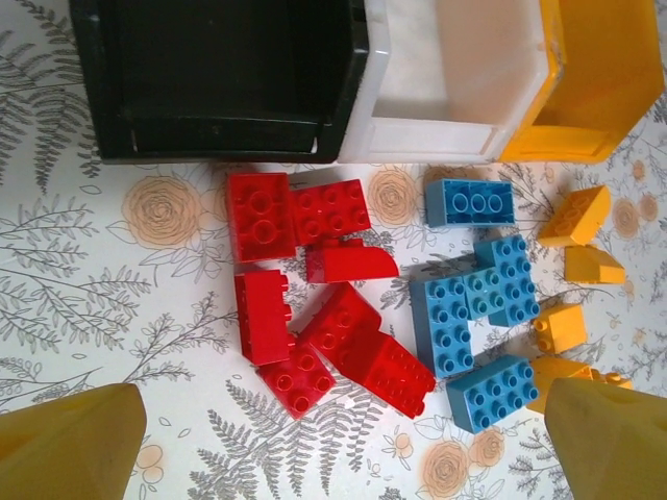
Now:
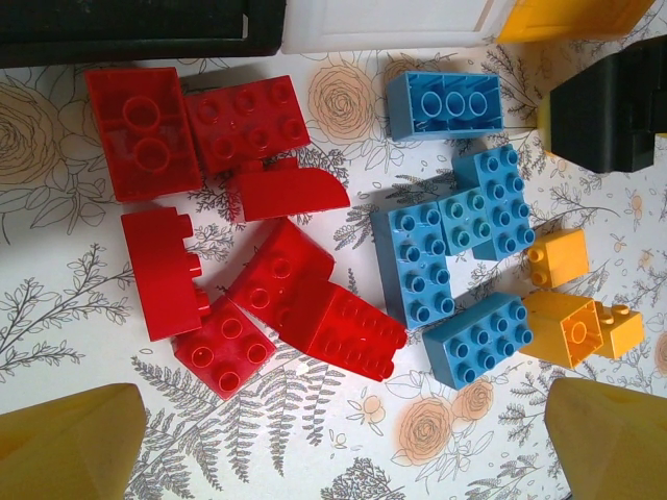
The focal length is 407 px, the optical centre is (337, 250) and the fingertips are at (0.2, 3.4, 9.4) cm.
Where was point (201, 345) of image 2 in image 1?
[284, 373]
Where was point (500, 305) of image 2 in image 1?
[511, 365]
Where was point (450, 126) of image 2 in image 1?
[474, 219]
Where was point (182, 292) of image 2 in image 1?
[278, 331]
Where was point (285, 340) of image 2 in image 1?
[345, 375]
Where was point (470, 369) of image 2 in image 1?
[485, 416]
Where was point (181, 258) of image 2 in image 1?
[280, 306]
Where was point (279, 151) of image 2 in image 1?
[350, 232]
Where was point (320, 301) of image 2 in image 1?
[376, 346]
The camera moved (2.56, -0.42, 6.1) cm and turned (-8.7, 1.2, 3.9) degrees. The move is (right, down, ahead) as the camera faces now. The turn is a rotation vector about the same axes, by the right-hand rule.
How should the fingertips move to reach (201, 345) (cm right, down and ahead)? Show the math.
In image 1: (284, 373)
Lens distortion: small
With the camera's turn undone = (284, 373) rotated by (8.7, -1.2, -3.9) degrees = (283, 312)
Parallax in x = 283 − 201 = 82 px
Pixels from centre = 283 − 337 = -54 px
Depth = (focal length × move right − pixels from centre × move ahead) ÷ parallax = (407 × 2.56 − (-54) × 6.1) ÷ 82 = (1041.92 − (-329.4)) ÷ 82 = 1371.32 ÷ 82 = 16.7 cm
Right of the camera = (x − centre x) × depth ÷ focal length = (201 − 337) × 16.7 ÷ 407 = -5.6 cm
Down from the camera = (y − centre y) × depth ÷ focal length = (345 − 250) × 16.7 ÷ 407 = 3.9 cm
Offset = (right, down, depth) − fingertips = (-5.6, 3.9, 16.7) − (0.2, 3.4, 9.4) = (-5.8, 0.5, 7.3) cm
Is that point where the fingertips would close? no
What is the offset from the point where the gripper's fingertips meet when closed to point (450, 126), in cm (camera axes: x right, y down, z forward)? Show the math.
In image 1: (474, 219)
Lens distortion: small
With the camera's turn undone = (474, 219) rotated by (8.7, -1.2, -3.9) degrees = (463, 147)
Parallax in y = 147 − 126 = 21 px
Pixels from centre = 147 − 250 = -103 px
Depth = (focal length × move down − pixels from centre × move ahead) ÷ parallax = (407 × (-0.42) − (-103) × 6.1) ÷ 21 = (-170.94 − (-628.3)) ÷ 21 = 457.36 ÷ 21 = 21.8 cm
Right of the camera = (x − centre x) × depth ÷ focal length = (450 − 337) × 21.8 ÷ 407 = 6.1 cm
Down from the camera = (y − centre y) × depth ÷ focal length = (126 − 250) × 21.8 ÷ 407 = -6.6 cm
Offset = (right, down, depth) − fingertips = (6.1, -6.6, 21.8) − (0.2, 3.4, 9.4) = (5.9, -10.0, 12.4) cm
Is that point where the fingertips would close? no
